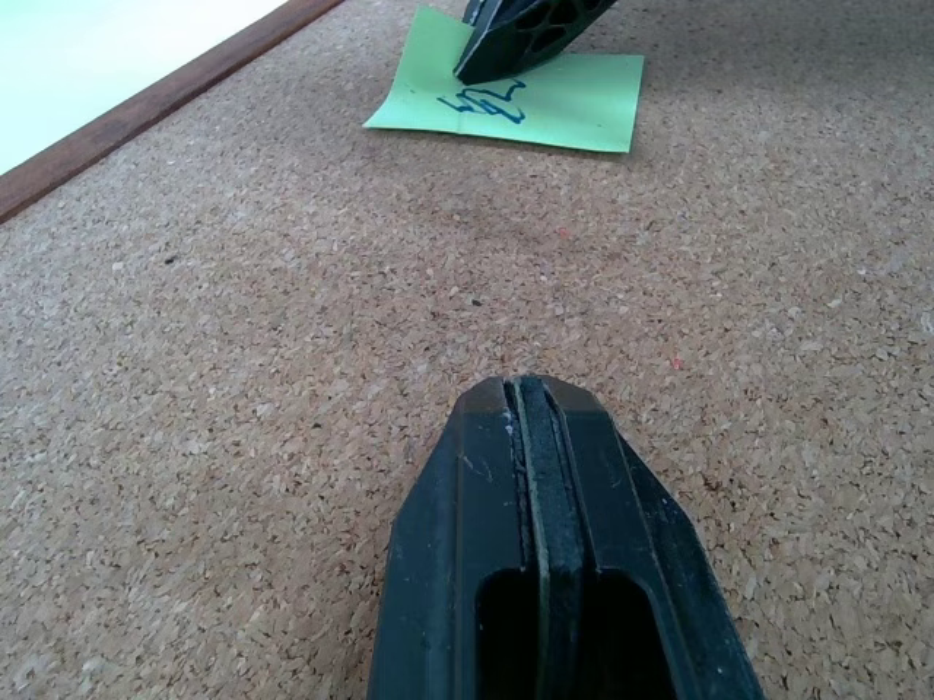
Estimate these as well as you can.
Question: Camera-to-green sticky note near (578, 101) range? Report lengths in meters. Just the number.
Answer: 0.171

